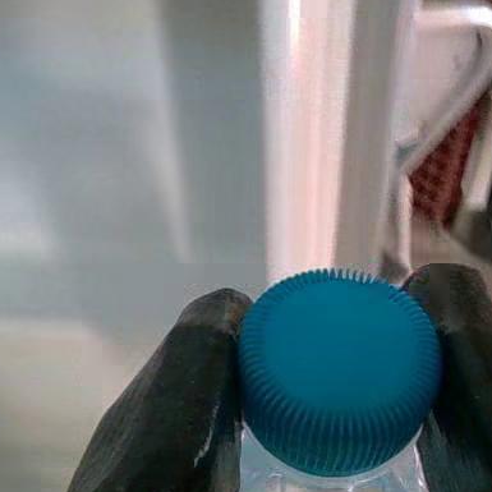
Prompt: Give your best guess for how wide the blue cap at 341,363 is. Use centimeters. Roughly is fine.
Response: approximately 3 centimeters

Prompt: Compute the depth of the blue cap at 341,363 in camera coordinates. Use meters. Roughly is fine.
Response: approximately 0.07 meters

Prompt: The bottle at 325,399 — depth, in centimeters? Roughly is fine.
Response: approximately 7 centimeters

